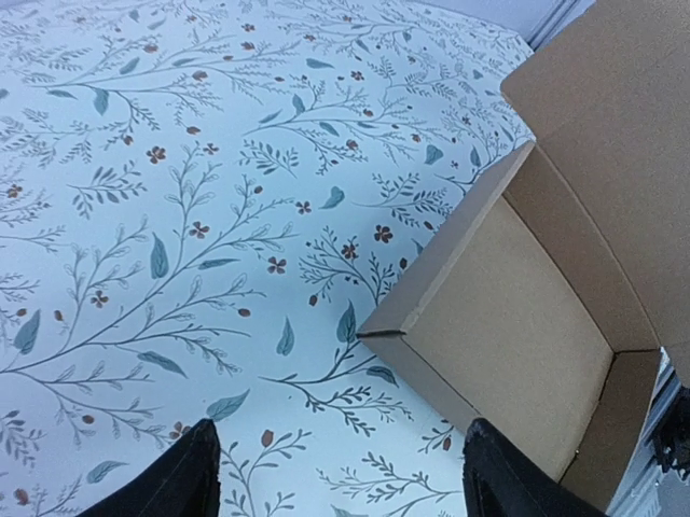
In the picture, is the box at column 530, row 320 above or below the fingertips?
above
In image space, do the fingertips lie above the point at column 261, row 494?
yes
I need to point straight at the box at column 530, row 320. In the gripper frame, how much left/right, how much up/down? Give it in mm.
159 millimetres to the right, 82 millimetres down
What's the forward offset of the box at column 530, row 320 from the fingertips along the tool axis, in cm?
approx. 16.9 centimetres
